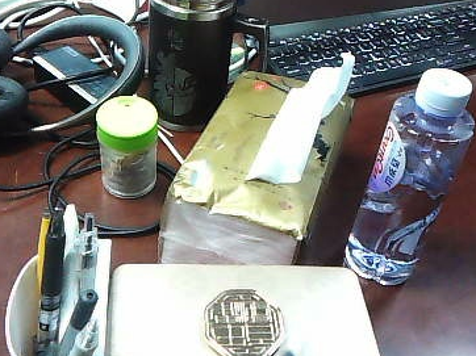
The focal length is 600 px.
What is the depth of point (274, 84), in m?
0.53
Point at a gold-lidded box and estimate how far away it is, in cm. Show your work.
Location: (243, 335)
Edge pixels: (108, 355), (379, 355)
Span in pixels = 379 - 108 = 271 px
Actual span ≈ 14.7 cm
Depth = focal length * actual span / span in pixels = 600 * 14.7 / 271 = 32.5 cm
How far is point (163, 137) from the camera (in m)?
0.59
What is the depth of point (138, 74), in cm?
59.7
